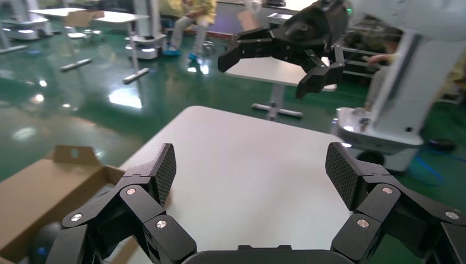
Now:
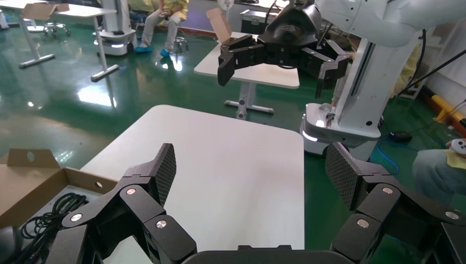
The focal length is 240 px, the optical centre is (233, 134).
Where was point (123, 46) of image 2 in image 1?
[154, 50]
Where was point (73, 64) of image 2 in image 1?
[107, 68]
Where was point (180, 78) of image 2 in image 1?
[206, 81]
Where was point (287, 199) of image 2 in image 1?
[332, 208]
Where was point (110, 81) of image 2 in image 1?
[140, 84]
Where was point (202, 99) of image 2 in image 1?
[229, 102]
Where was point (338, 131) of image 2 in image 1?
[372, 137]
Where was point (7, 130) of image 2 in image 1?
[49, 128]
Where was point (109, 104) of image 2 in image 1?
[139, 106]
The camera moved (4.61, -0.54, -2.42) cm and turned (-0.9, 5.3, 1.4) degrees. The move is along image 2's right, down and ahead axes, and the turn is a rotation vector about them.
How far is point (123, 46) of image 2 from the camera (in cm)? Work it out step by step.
Match in image 1: (154, 50)
Lens distortion: small
With the camera's turn undone = (154, 50) rotated by (0.9, -5.3, -1.4) degrees = (126, 45)
Shift in x = 126 - 123 = 3 px, too small to triangulate
Estimated depth ~ 368.8 cm
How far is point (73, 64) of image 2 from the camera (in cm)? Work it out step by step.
Match in image 1: (107, 68)
Lens distortion: small
With the camera's turn undone = (107, 68) rotated by (0.9, -5.3, -1.4) degrees = (75, 64)
Shift in x = 75 - 73 = 2 px, too small to triangulate
Estimated depth ~ 336.5 cm
